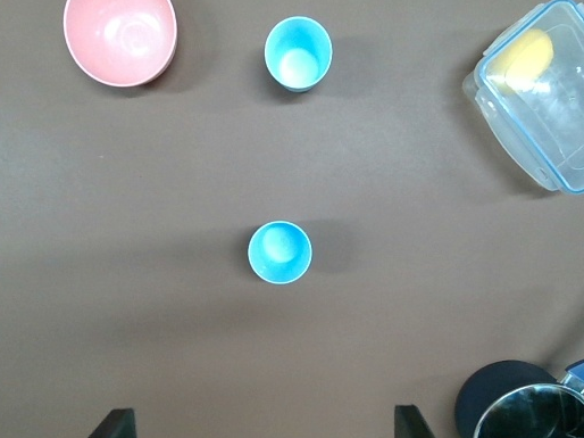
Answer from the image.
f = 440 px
Input: Determine the physical width of the sky-blue cup near 278,249.
Output: 8.2 centimeters
Input: What is the distance between the camera and the sky-blue cup near 278,249?
Output: 60.3 centimeters
